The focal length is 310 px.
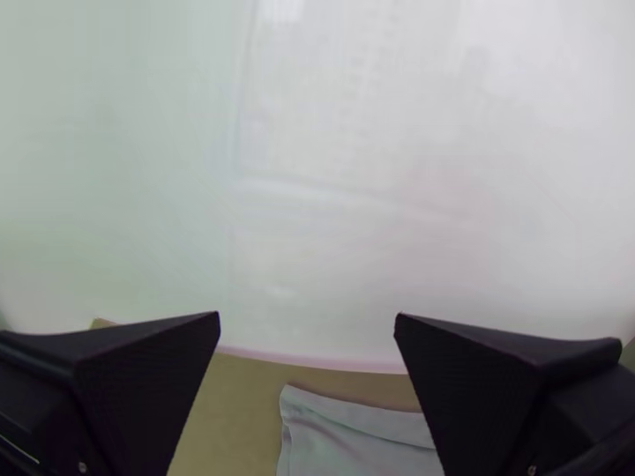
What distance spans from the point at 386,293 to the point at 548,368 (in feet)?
1.035

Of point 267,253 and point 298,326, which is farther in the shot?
point 298,326

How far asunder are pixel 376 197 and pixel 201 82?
0.180 metres

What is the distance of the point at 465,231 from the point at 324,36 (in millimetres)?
233

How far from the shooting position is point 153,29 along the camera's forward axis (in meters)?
0.174

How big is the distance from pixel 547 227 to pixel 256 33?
1.210 feet

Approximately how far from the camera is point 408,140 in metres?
0.239

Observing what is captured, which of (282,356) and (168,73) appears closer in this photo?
(168,73)

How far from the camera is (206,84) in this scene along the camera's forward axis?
0.677 feet

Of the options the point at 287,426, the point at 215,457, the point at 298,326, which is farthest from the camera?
the point at 298,326

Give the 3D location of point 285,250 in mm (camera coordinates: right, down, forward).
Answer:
(-32, 13, 308)

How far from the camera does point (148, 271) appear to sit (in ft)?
1.071

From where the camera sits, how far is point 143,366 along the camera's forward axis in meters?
0.057

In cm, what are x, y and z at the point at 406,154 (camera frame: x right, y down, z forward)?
(7.6, -7.1, 24.7)

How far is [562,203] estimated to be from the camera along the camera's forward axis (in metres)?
0.272

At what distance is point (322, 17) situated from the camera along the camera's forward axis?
0.179 meters

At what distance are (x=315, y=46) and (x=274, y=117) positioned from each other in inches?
2.60

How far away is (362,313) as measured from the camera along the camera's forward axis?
0.369m

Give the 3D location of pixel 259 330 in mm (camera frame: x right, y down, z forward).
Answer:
(-77, 125, 391)

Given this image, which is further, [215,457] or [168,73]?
[215,457]

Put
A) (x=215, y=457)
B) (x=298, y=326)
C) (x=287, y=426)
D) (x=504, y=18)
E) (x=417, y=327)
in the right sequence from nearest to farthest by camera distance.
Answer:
(x=417, y=327) → (x=504, y=18) → (x=215, y=457) → (x=287, y=426) → (x=298, y=326)

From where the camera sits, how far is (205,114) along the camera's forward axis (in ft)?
0.727

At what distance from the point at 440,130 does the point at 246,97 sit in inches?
6.33
